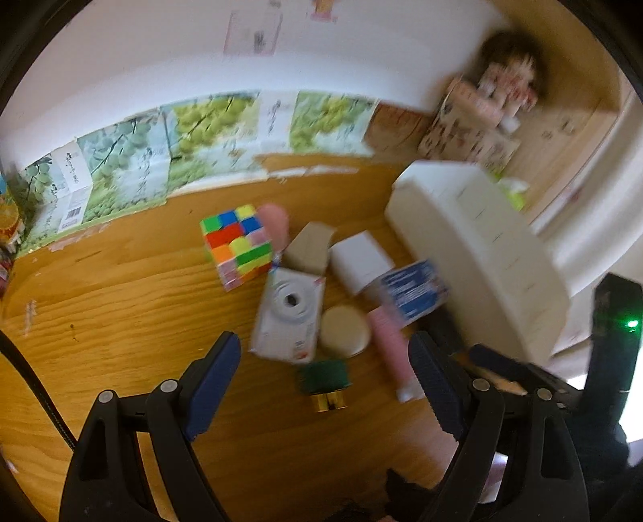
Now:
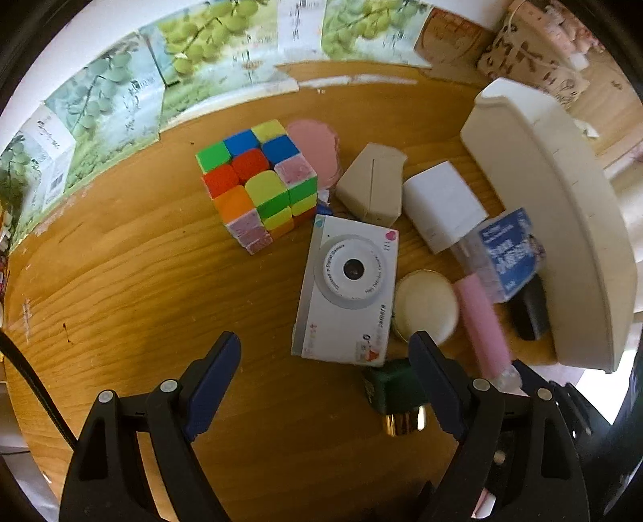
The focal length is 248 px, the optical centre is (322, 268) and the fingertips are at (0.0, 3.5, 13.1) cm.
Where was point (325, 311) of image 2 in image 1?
[272, 325]
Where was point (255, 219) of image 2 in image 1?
[234, 264]
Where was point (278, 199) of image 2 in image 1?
[248, 254]
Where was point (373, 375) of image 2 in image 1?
[303, 368]
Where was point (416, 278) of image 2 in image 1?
[337, 309]
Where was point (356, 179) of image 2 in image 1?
[298, 245]
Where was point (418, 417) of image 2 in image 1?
[337, 399]
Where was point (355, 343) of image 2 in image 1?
[290, 347]
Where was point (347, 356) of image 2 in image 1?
[285, 355]
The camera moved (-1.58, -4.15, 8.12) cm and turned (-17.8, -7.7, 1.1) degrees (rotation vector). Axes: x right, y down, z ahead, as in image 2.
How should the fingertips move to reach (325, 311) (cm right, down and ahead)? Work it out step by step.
Same point in image 1: (272, 325)
Lens distortion: small
With the camera's turn undone = (272, 325) rotated by (17.8, 7.7, -1.1) degrees = (307, 247)
Shift in y = 247 - 311 = -64 px
Pixels from centre = 247 - 268 = -21 px
Depth = (focal length · move down - pixels from centre · move ahead) / shift = (248 · (-4.15) - (-21) · 8.12) / (-64) = (-1029.2 - (-170.52)) / (-64) = -858.68 / (-64) = 13.4 cm
Right of the camera = (x - centre x) · depth / focal length = (325 - 322) · 13.4 / 248 = 0.2 cm
Down from the camera = (y - centre y) · depth / focal length = (311 - 268) · 13.4 / 248 = 2.3 cm
Offset = (right, down, depth) - fingertips = (0.2, 2.3, 13.4) - (0.0, 3.5, 13.1) = (0.2, -1.2, 0.3) cm
Is that point where the fingertips would close? maybe
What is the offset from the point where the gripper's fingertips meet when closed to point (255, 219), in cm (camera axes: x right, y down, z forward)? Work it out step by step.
Same point in image 1: (234, 264)
Lens distortion: small
With the camera's turn undone = (234, 264) rotated by (17.8, 7.7, -1.1) degrees = (266, 187)
Shift in y = 187 - 219 = -32 px
Pixels from centre = 187 - 268 = -81 px
Depth = (focal length · move down - pixels from centre · move ahead) / shift = (248 · (-4.15) - (-81) · 8.12) / (-32) = (-1029.2 - (-657.72)) / (-32) = -371.48 / (-32) = 11.6 cm
Right of the camera = (x - centre x) · depth / focal length = (255 - 322) · 11.6 / 248 = -3.1 cm
Down from the camera = (y - centre y) · depth / focal length = (219 - 268) · 11.6 / 248 = -2.3 cm
Offset = (right, down, depth) - fingertips = (-3.1, -2.3, 11.6) - (0.0, 3.5, 13.1) = (-3.1, -5.8, -1.5) cm
Is that point where the fingertips would close? no
